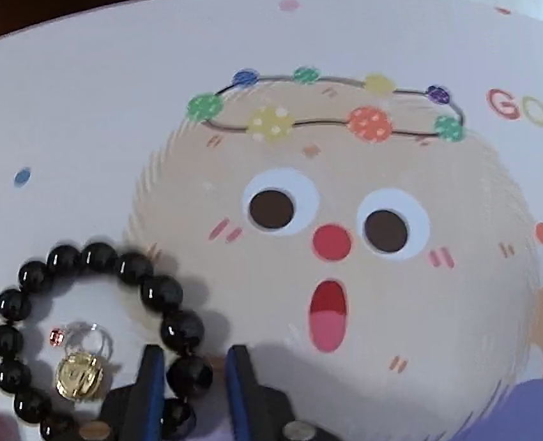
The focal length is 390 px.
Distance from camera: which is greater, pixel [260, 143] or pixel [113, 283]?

pixel [260, 143]

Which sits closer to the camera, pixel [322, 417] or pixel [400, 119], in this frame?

pixel [322, 417]

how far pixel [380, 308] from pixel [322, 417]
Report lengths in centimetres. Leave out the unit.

4.3

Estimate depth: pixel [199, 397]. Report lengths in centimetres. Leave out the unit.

12.1

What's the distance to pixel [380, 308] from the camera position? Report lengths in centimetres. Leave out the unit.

13.3

